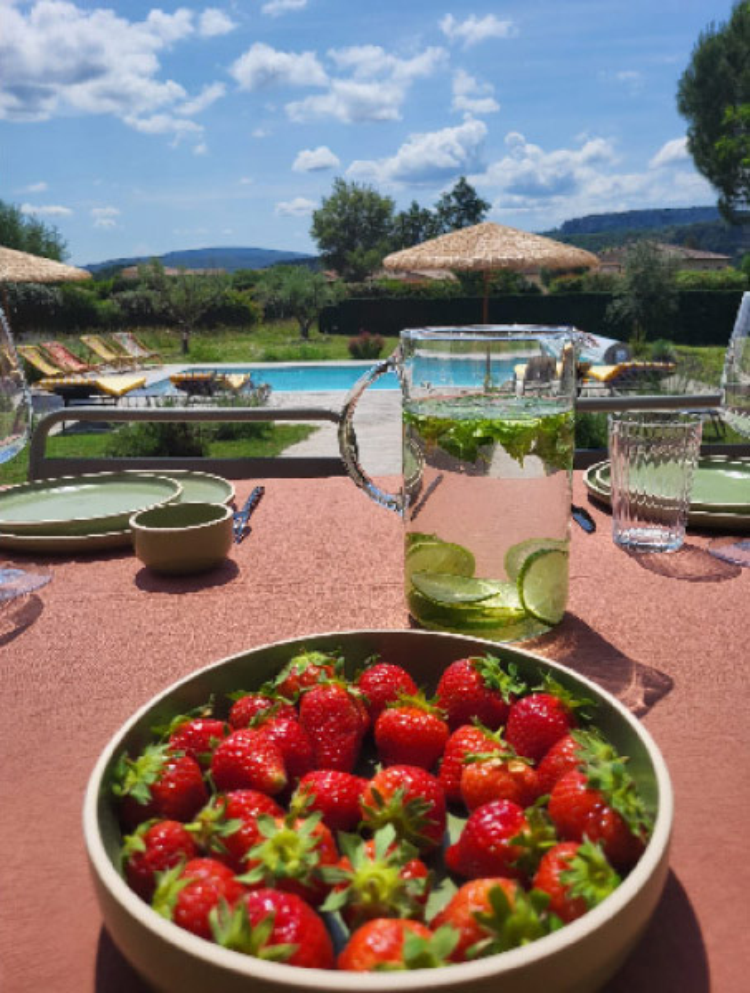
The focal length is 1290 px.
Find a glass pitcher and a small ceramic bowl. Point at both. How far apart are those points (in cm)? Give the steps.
Glass pitcher: at (482, 474), depth ≈ 95.3 cm
Small ceramic bowl: at (182, 537), depth ≈ 110.9 cm
Gap in the image plane ≈ 25.0 cm
Depth gap = 110.9 - 95.3 = 15.6 cm
Total distance = √(gap in the image plane² + depth gap²) = √(25.0² + 15.6²) = 29.5 cm
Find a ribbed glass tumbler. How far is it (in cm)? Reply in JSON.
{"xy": [653, 477], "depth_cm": 119.6}
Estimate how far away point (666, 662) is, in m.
0.946
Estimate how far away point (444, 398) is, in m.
0.964
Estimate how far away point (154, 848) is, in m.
0.699
